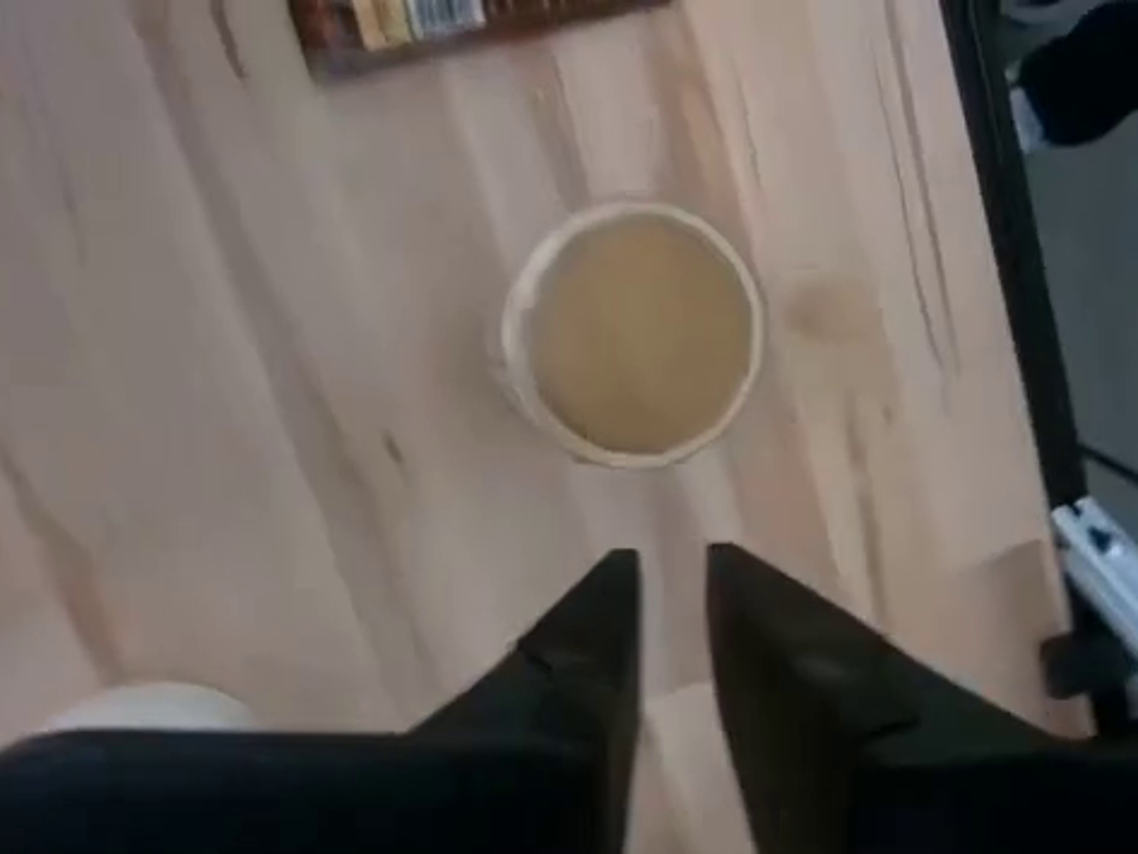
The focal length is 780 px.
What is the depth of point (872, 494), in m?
0.314
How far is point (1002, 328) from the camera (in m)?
0.315
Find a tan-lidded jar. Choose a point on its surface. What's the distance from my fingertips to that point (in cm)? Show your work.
Where the fingertips would meet: pixel (664, 576), depth ≈ 11.0 cm
Tan-lidded jar: pixel (631, 330), depth ≈ 17.1 cm
Forward = object depth - fingertip depth = 17.1 - 11.0 = 6.1 cm
Right of the fingertips ≈ -0.1 cm
Down from the fingertips ≈ -4.3 cm
Distance = √(forward² + right² + down²) = √(6.1² + (-0.1)² + (-4.3)²) = 7.5 cm
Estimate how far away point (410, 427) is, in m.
0.273
